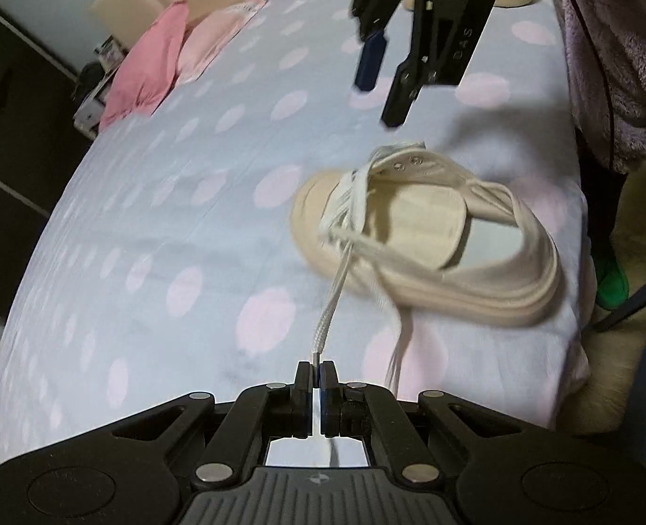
Q1. Need depth of point column 582, row 393 from the camera. Give it in cm. Answer in JSON.
A1. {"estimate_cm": 51.5}

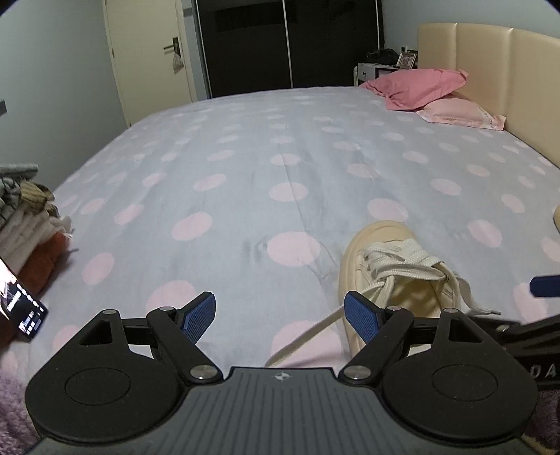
Q2. Need depth of point column 250, row 132 from the camera. Give it in cm. Answer in JSON.
A2. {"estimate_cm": 80.7}

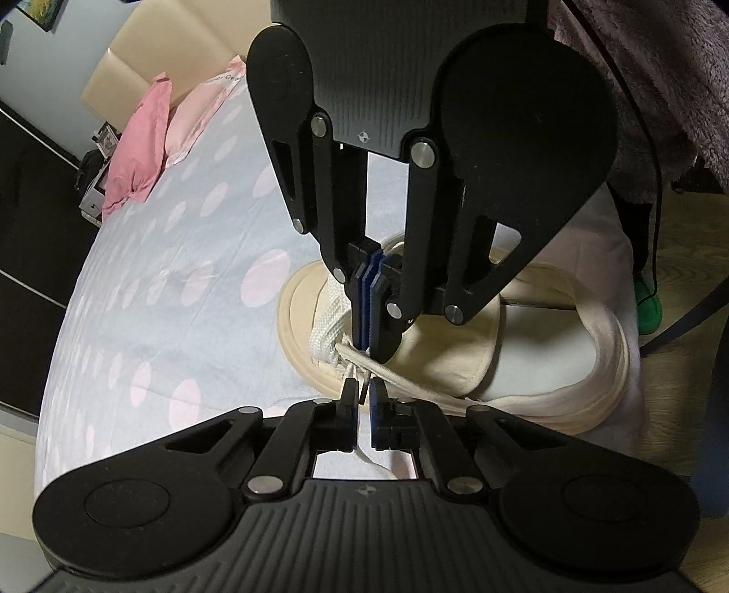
Q3. Need depth of point column 404, row 152 from the camera. Give it in cm. Answer in JSON.
A3. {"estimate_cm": 7.1}

